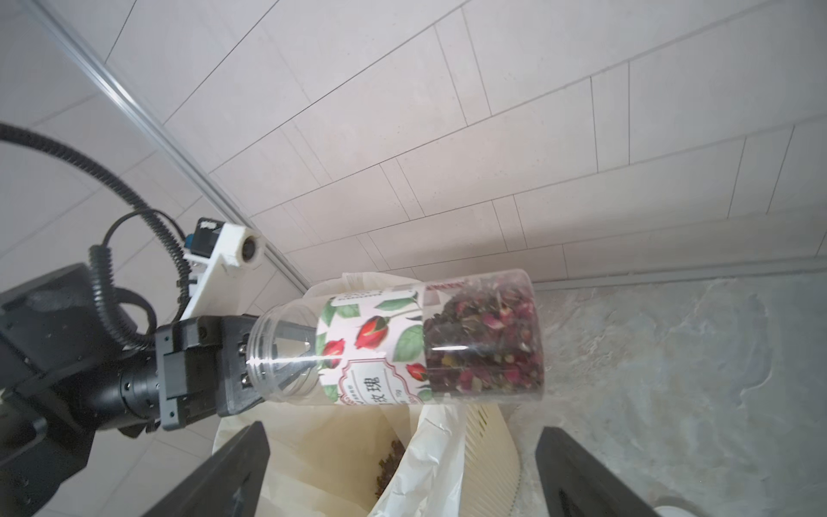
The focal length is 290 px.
From the jaws, how far left or right is the moldy dried flower tea?

Right 1.4 inches.

If the end effector travels 3 inches straight along where it's pointed, does it stop short of the moldy dried flower tea? True or false?

False.

